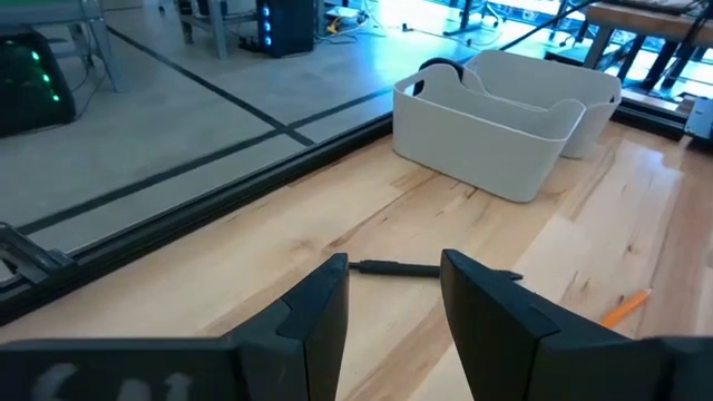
more distant of the spot at pixel <267, 185> / the pen at <412, 269> = spot at pixel <267, 185>
the spot at pixel <230, 301>-the spot at pixel <84, 176> closer to camera = spot at pixel <230, 301>
3D dist the pen at <412, 269> to the spot at pixel <267, 185> (cm) = 17.1
distance camera to the spot at pixel <17, 213> (cm) = 147.6
the spot at pixel <321, 94> depth (cm) = 256.8
